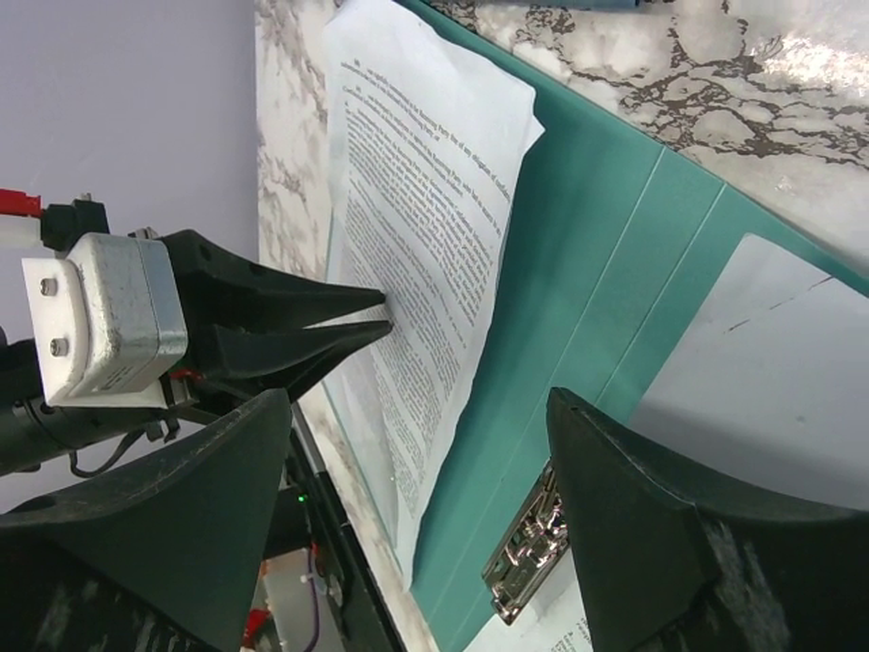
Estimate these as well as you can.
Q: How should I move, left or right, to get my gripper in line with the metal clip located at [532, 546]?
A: right
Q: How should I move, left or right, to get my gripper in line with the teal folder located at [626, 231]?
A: right
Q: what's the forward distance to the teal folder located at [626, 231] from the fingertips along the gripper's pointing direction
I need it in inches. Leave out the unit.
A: 1.6
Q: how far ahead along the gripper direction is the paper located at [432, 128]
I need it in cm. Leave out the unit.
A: 14.0
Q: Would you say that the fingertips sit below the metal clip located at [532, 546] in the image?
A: no
